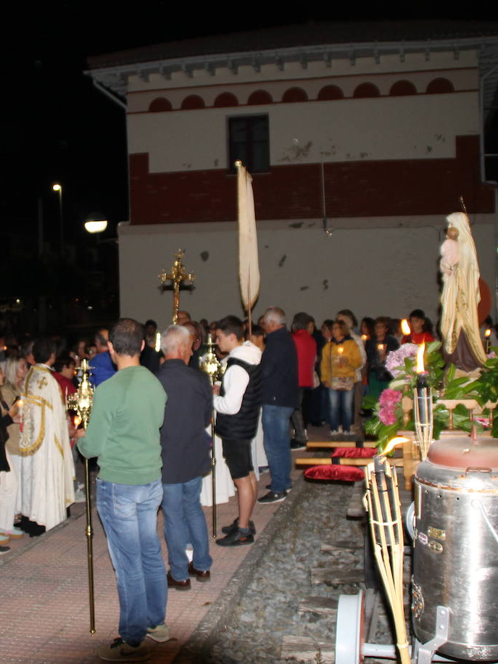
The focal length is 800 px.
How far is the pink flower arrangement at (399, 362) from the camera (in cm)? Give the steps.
Edge pixels: (418, 345), (390, 374)
True span ≈ 33.7 cm
Span in pixels = √((418 − 390)² + (374 − 345)²) = 40 px
Distance = focal length × true span ÷ span in pixels = 800 × 33.7 ÷ 40 = 674.0 cm
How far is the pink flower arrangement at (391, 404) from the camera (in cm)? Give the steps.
Edge pixels: (393, 389), (384, 425)
True span ≈ 29.7 cm
Span in pixels = √((393 − 384)² + (425 − 389)²) = 37 px
Distance = focal length × true span ÷ span in pixels = 800 × 29.7 ÷ 37 = 642.2 cm
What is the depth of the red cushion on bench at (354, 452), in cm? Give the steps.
Edge pixels: (332, 452), (376, 452)
True span ≈ 37.2 cm
Span in pixels = 376 − 332 = 44 px
Distance = focal length × true span ÷ span in pixels = 800 × 37.2 ÷ 44 = 676.4 cm
